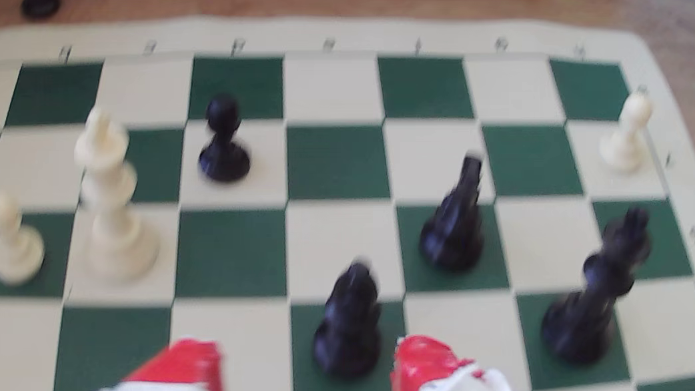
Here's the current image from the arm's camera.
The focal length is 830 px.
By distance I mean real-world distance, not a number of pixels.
I'm wondering how far the point at (396, 116) is from the point at (12, 263). A rough figure will do.
=> 6 in.
The point at (396, 116) is how far from the camera? A rough figure will do.
=> 12 in.
Which is nearer to us in this shot, the point at (585, 117) or the point at (12, 263)?
=> The point at (12, 263).
Nearer to camera: the point at (418, 242), or the point at (46, 43)?
=> The point at (418, 242).
What depth would a depth sensor at the camera report for the point at (637, 21)? A rough figure will do.
=> 14 in.
What's the range from the camera to the point at (23, 156)? A rough figure will do.
=> 11 in.
